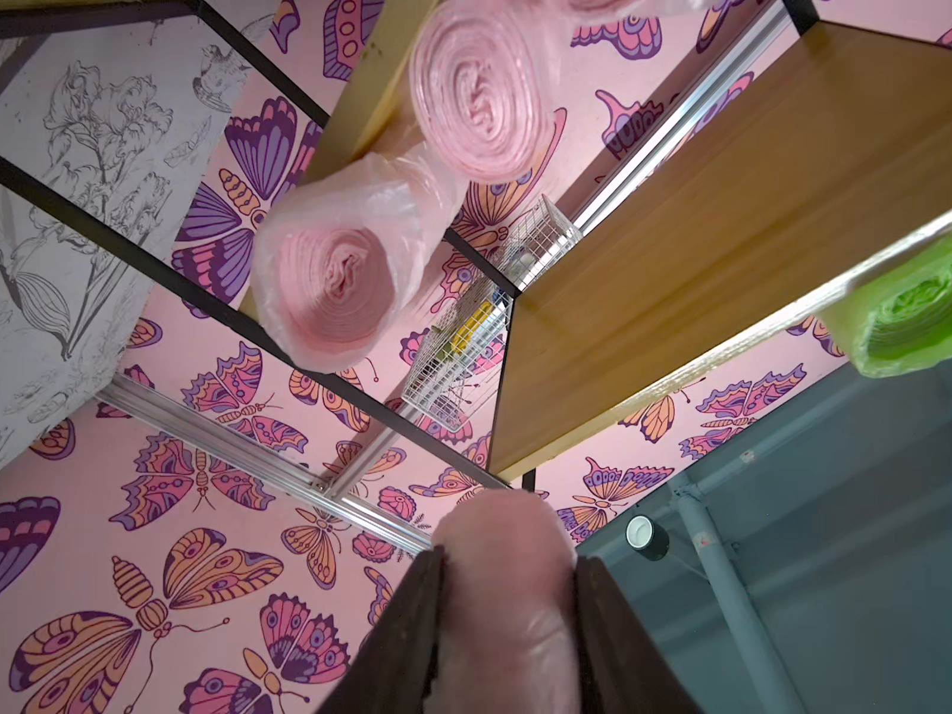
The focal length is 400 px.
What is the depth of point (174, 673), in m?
0.52
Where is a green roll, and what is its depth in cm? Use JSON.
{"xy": [938, 303], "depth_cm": 16.2}
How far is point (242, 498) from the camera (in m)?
0.71
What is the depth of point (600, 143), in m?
0.52
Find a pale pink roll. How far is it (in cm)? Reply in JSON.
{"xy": [478, 83], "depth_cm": 12.7}
